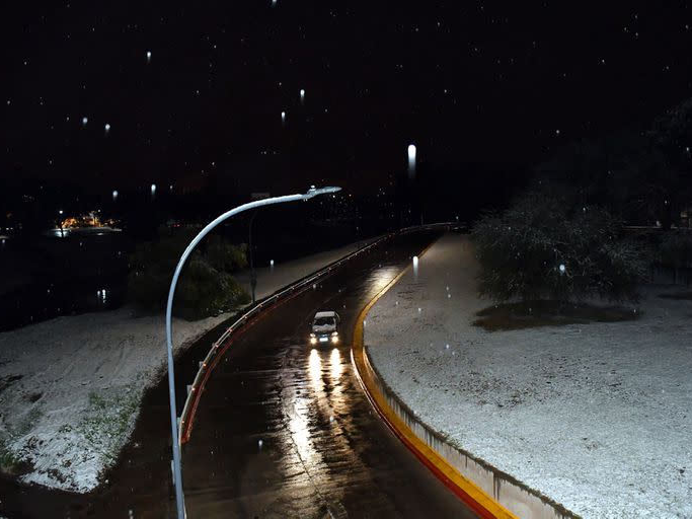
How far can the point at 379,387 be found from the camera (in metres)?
22.0

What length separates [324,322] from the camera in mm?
32514

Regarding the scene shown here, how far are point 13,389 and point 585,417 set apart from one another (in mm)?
23383

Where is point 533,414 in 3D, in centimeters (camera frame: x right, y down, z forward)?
(531, 438, 1675)

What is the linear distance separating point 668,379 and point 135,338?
2741cm

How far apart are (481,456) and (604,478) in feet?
9.30

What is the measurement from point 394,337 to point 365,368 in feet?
16.4

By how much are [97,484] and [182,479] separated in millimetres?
2456

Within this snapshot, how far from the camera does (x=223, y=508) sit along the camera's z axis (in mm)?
13465

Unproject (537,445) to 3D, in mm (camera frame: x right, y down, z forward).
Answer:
(4652, 4517, 14358)

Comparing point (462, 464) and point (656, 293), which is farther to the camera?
point (656, 293)

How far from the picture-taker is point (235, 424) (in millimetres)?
19200

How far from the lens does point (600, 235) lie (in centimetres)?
3184

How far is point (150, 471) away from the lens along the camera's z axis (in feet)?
53.3

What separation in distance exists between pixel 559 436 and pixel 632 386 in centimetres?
483

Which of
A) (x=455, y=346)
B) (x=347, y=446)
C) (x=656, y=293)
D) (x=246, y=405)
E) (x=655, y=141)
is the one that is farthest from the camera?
(x=655, y=141)

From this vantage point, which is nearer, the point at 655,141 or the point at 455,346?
the point at 455,346

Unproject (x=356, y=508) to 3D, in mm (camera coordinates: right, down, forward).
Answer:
(222, 5391, 12920)

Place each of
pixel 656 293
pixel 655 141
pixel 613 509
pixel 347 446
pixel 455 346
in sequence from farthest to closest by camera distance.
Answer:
pixel 655 141, pixel 656 293, pixel 455 346, pixel 347 446, pixel 613 509

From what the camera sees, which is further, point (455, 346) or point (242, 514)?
point (455, 346)

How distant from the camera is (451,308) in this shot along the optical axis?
37.1 metres

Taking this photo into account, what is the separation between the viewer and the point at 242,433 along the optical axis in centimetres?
1833

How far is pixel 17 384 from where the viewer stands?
2713 centimetres
